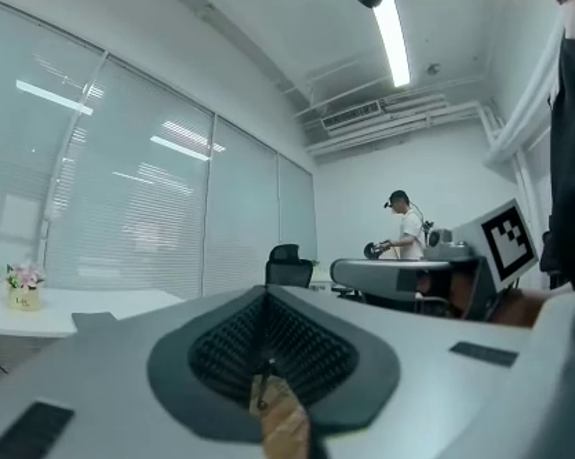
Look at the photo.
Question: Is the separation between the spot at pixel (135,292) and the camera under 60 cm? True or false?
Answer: False.

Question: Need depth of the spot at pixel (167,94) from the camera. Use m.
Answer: Maybe 1.274 m.

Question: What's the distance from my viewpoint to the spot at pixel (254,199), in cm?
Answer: 216.2 cm.

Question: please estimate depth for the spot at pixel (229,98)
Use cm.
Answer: Depth: 185.8 cm.

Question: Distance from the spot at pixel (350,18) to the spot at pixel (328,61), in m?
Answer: Best guess: 0.648 m.

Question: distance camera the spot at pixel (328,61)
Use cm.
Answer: I'd say 214.0 cm.

